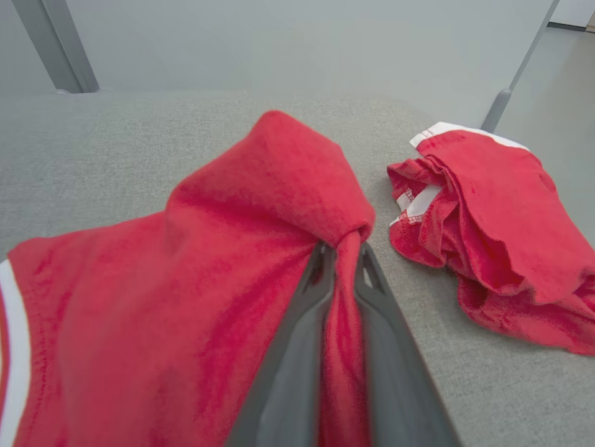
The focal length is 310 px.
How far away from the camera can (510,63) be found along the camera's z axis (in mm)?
727

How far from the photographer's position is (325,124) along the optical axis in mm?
342

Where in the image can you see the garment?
(232, 249)

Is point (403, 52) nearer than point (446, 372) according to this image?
No

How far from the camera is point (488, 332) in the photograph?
0.190 m

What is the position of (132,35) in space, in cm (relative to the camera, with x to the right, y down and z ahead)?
(-29.8, -34.0, 57.2)

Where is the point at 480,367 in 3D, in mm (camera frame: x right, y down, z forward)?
(111, 88, 175)

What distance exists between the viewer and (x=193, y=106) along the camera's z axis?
13.48 inches

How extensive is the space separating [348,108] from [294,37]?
1.097ft

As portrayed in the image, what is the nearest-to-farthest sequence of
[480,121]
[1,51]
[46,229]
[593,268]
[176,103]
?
[593,268]
[46,229]
[176,103]
[1,51]
[480,121]

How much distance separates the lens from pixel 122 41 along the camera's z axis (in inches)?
22.72

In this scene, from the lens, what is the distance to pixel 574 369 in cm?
17.6

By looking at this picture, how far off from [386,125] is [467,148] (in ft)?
0.489

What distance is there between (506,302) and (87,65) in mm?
751

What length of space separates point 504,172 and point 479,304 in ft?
0.327

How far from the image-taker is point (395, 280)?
0.695 feet

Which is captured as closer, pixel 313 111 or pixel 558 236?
pixel 558 236

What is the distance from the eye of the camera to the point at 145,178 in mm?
253
